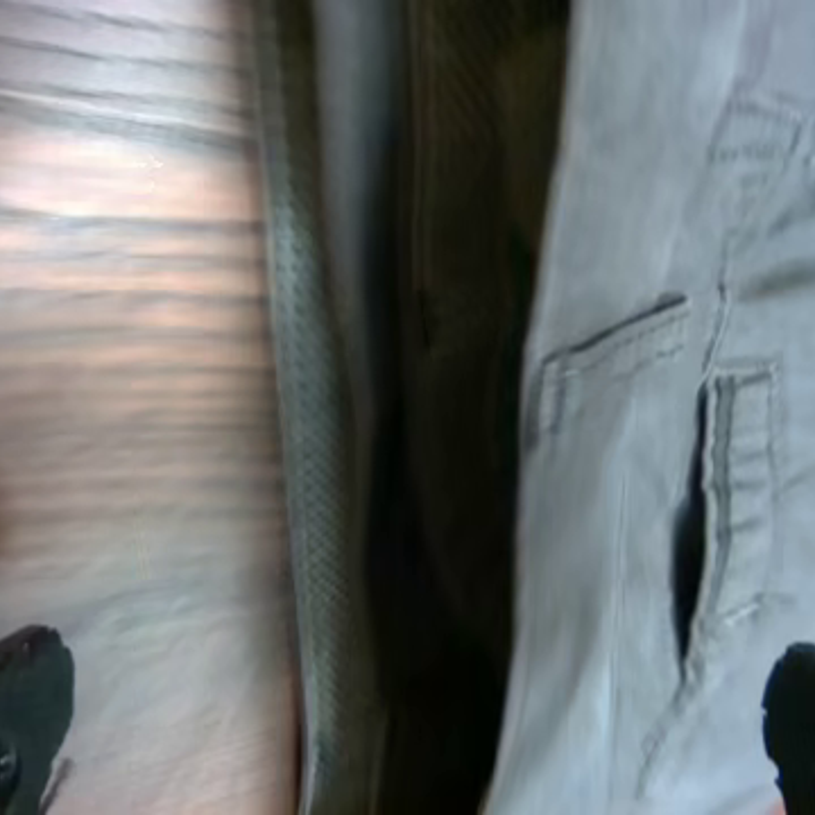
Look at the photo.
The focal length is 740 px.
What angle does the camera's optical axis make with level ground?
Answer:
53 deg
